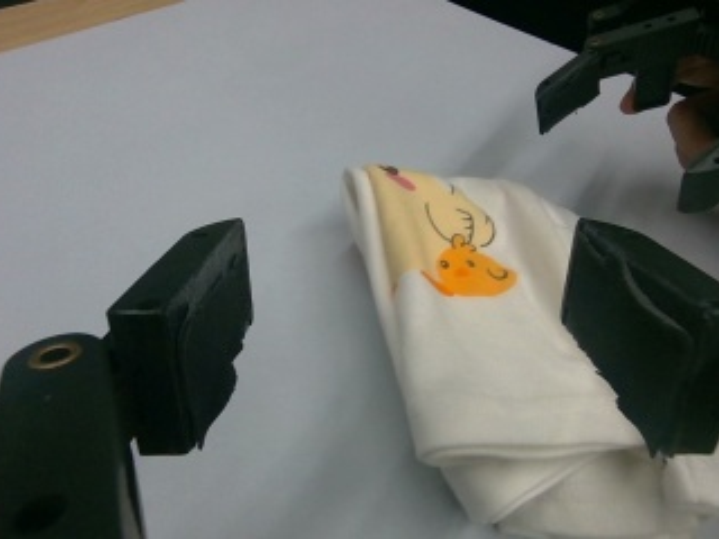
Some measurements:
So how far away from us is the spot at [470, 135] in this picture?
Maybe 32.6 cm.
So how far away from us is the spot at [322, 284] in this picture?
Maybe 22.4 cm.
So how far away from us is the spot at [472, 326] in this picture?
Maybe 17.5 cm.
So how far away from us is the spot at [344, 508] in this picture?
Maybe 16.5 cm.
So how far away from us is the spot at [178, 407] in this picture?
Maybe 7.4 cm.
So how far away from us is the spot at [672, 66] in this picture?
Maybe 24.0 cm.
